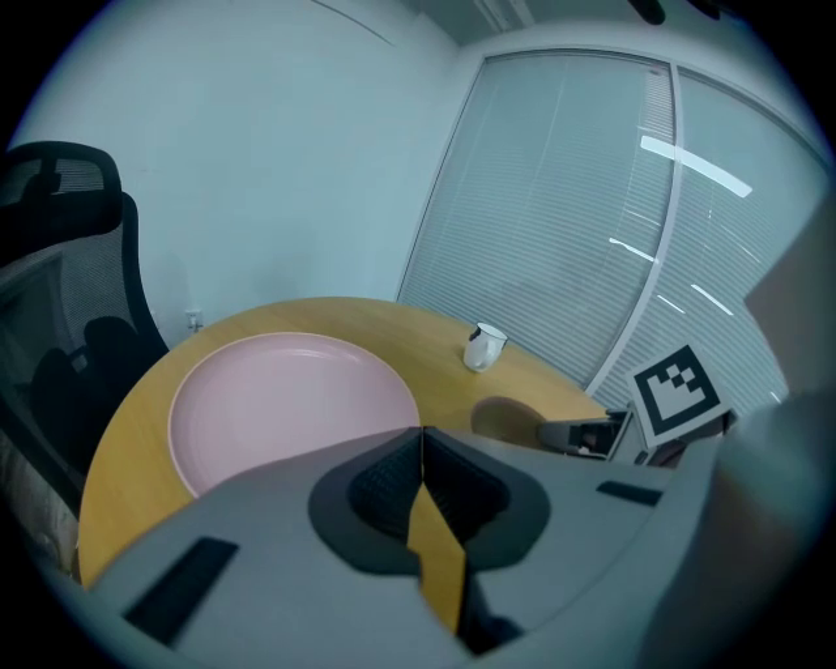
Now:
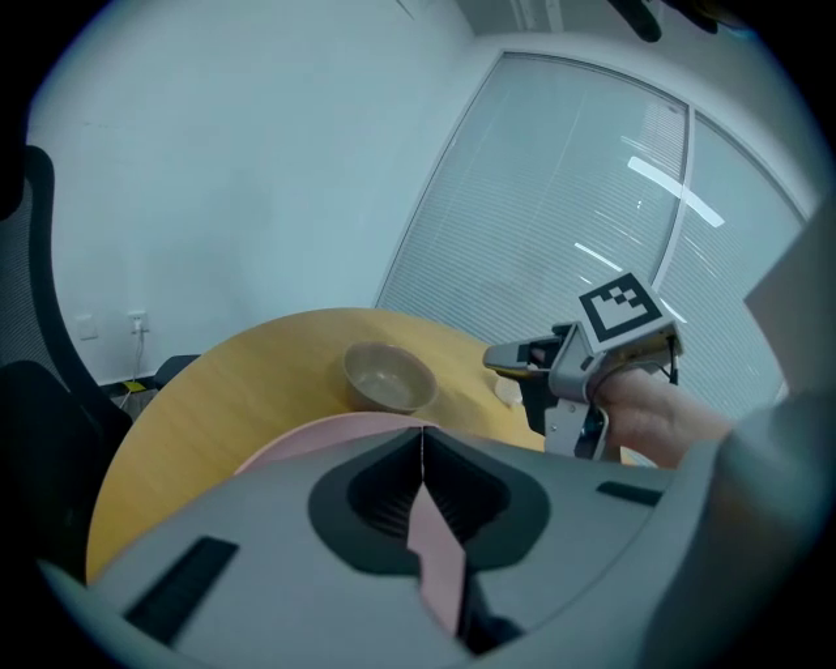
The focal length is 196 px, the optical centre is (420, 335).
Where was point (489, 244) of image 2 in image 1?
[493, 237]
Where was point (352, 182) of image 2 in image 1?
[368, 198]
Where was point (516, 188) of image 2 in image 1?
[513, 180]
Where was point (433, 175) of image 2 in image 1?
[440, 182]
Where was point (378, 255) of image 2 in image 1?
[398, 258]
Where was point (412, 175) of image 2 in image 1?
[421, 185]
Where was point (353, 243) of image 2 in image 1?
[375, 250]
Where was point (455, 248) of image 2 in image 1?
[463, 245]
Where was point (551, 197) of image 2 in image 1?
[547, 182]
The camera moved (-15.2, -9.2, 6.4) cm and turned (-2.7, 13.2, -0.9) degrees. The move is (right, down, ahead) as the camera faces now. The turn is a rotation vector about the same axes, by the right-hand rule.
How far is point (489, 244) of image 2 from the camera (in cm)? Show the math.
Same point in image 1: (493, 237)
Lens distortion: too large to triangulate
Estimated depth: about 78.5 cm
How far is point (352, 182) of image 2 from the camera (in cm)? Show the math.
Same point in image 1: (368, 198)
Lens distortion: too large to triangulate
Estimated depth: about 70.8 cm
